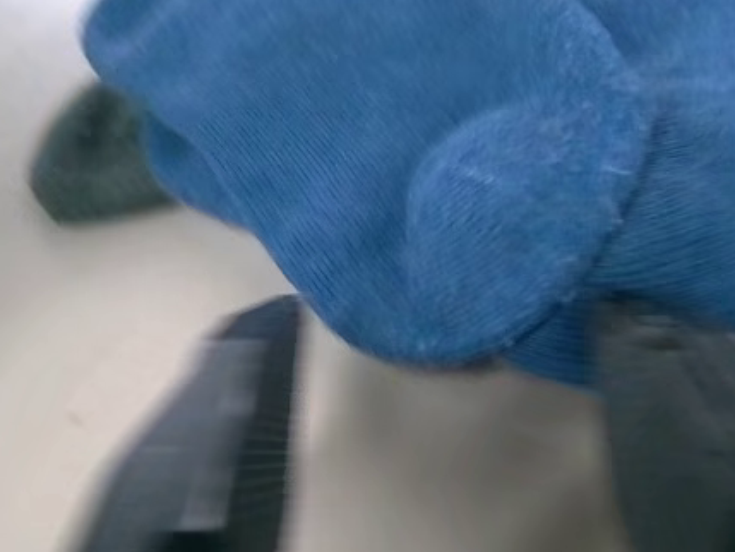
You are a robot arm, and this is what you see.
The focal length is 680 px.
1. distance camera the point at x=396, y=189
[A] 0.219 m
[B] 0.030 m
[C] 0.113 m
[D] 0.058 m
C
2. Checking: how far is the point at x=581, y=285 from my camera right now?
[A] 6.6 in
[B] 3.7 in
B
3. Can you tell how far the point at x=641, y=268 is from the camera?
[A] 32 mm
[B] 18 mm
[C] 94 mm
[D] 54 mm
C
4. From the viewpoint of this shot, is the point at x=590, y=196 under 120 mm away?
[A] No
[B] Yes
B
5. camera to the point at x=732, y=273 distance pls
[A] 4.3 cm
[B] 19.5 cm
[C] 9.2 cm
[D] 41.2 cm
C
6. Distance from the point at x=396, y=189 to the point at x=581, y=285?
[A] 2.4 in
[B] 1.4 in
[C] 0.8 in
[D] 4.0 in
B
